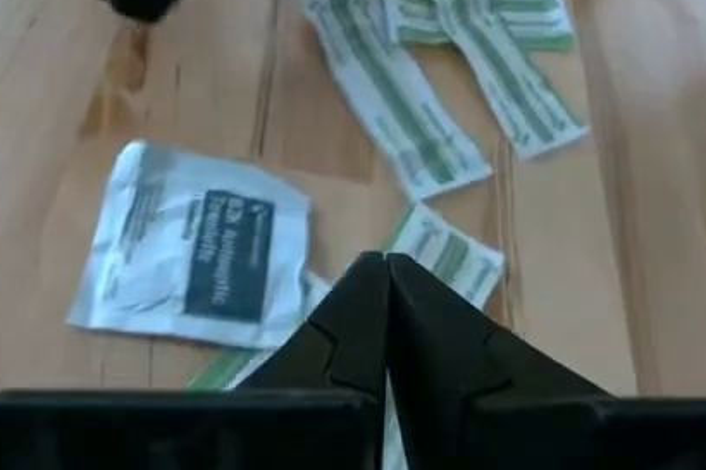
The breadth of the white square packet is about 5.6 cm.
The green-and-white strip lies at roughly 17.2 cm from the camera.
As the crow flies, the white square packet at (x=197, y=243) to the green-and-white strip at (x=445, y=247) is 7.4 cm.
